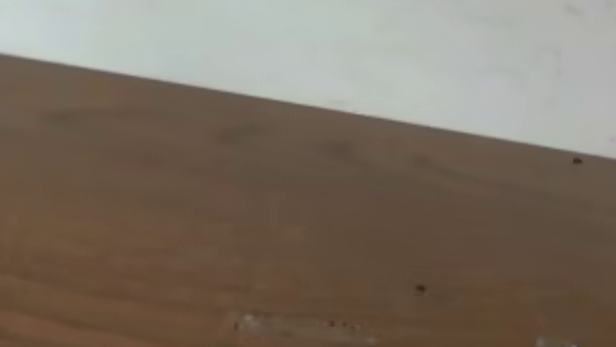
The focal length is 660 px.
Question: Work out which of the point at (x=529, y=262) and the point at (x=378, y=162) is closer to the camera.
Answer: the point at (x=529, y=262)

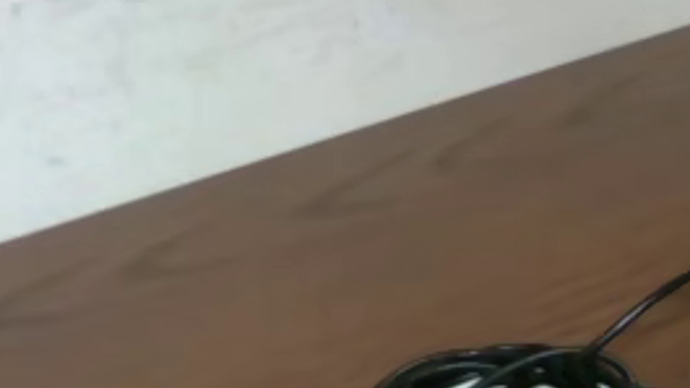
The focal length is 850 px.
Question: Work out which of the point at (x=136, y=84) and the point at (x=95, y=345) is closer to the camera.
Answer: the point at (x=95, y=345)

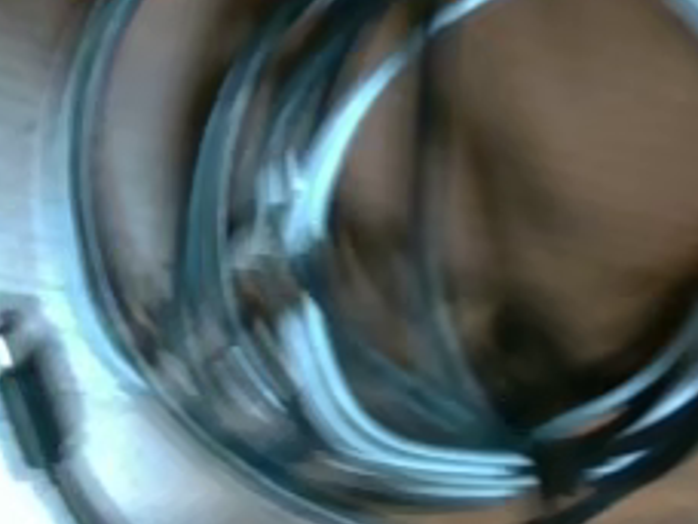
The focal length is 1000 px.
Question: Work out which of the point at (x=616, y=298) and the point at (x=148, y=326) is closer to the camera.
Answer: the point at (x=148, y=326)

